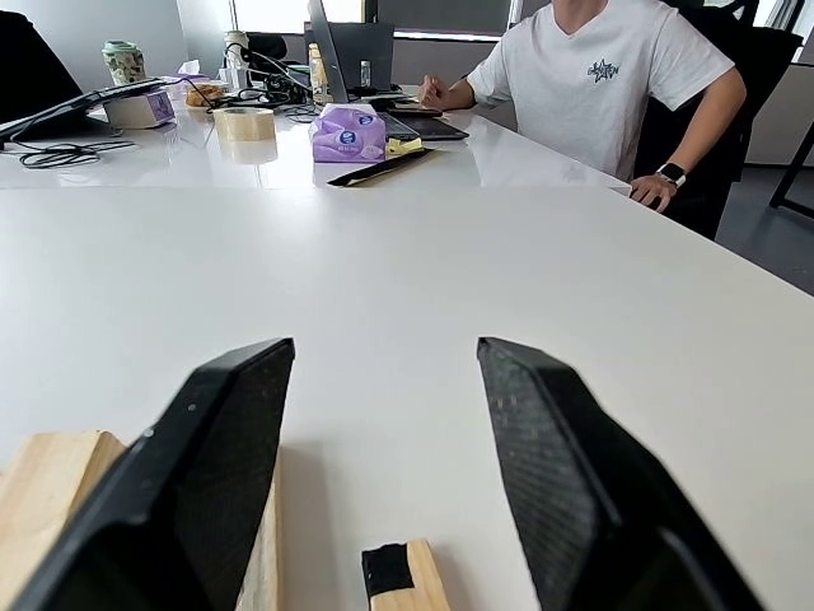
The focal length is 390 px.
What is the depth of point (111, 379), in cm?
21.1
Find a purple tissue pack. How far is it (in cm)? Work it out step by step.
Position in the image: (349, 134)
Endpoints: (309, 133), (386, 133)
Size in pixels = 386 − 309 = 77 px
Actual size ≈ 11.6 cm
Distance = focal length × actual size / size in pixels = 390 × 11.6 / 77 = 58.8 cm
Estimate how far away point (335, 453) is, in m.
0.174
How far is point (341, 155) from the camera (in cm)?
60.2
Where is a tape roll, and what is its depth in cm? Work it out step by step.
Position in the image: (235, 124)
Endpoints: (215, 124), (274, 124)
Size in pixels = 274 − 215 = 59 px
Actual size ≈ 10.5 cm
Distance = focal length × actual size / size in pixels = 390 × 10.5 / 59 = 69.4 cm
